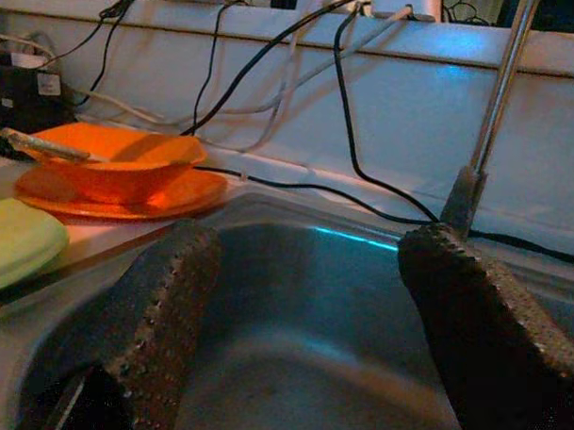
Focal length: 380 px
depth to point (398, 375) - 17.1 inches
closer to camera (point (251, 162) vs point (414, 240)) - point (414, 240)
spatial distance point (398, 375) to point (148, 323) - 17.1 inches
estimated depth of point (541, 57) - 14.6 inches
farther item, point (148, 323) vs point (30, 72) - point (30, 72)
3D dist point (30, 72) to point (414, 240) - 28.2 inches
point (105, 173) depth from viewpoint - 13.6 inches
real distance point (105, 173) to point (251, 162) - 9.6 inches
